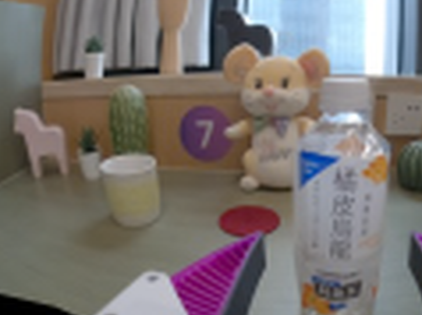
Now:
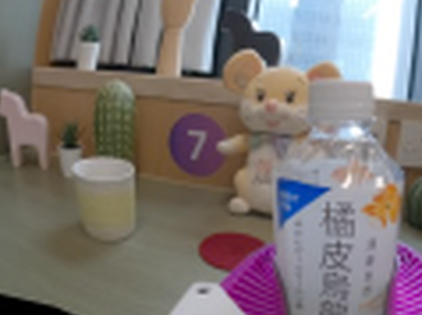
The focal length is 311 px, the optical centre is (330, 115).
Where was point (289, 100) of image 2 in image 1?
[284, 86]
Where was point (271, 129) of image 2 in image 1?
[270, 112]
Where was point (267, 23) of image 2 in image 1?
[257, 7]
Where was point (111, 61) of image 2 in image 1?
[115, 66]
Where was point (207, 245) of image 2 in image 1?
[225, 219]
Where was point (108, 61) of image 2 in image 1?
[111, 67]
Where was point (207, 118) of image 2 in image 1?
[212, 108]
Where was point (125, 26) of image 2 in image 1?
[124, 32]
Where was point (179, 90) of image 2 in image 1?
[183, 86]
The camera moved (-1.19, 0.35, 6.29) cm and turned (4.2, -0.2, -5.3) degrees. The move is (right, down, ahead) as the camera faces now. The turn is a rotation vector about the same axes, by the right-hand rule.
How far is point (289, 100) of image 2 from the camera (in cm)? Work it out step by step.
Match in image 1: (284, 86)
Lens distortion: small
Without the rotation = (284, 86) rotated by (-4.2, 0.2, 5.3) degrees = (287, 105)
Parallax in y = 105 - 100 = 5 px, too small to triangulate
Depth ≈ 46.6 cm
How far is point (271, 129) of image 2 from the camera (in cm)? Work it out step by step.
Match in image 1: (270, 112)
Lens distortion: small
Without the rotation = (270, 112) rotated by (-4.2, 0.2, 5.3) degrees = (271, 129)
Parallax in x = 271 - 271 = 0 px, too small to triangulate
Depth ≈ 46.4 cm
